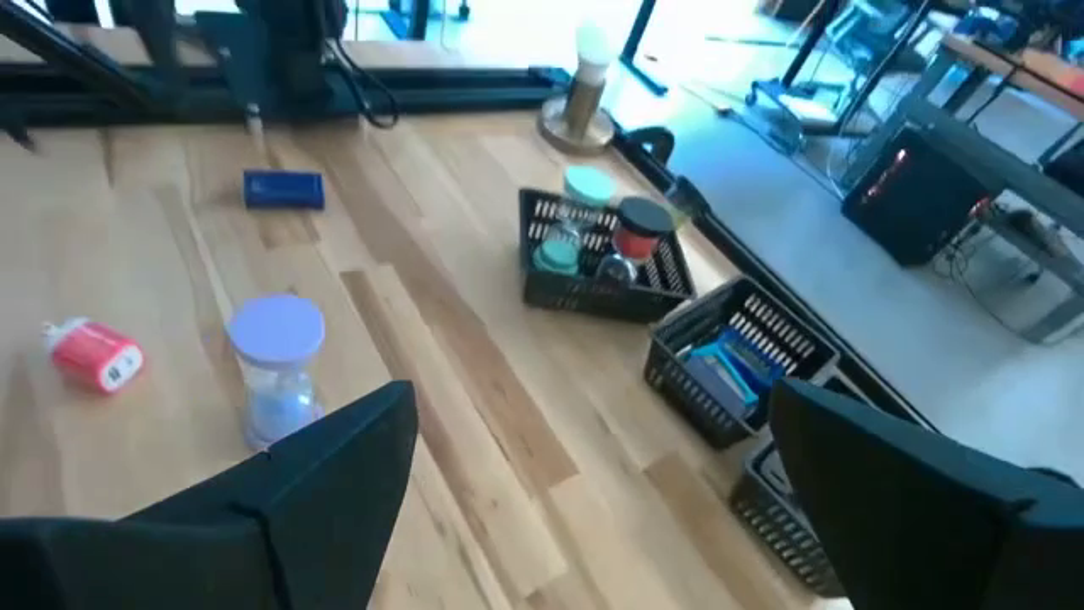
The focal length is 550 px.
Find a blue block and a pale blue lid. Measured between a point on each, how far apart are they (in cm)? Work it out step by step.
Blue block: at (276, 188), depth ~ 46.3 cm
Pale blue lid: at (588, 185), depth ~ 45.6 cm
Gap in the image plane ~ 26.4 cm
Depth gap = 46.3 - 45.6 = 0.7 cm
Total distance = sqrt(gap in the image plane**2 + depth gap**2) = sqrt(26.4**2 + 0.7**2) = 26.4 cm
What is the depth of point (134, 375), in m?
0.34
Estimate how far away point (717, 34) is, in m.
3.87
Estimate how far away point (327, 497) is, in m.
0.07
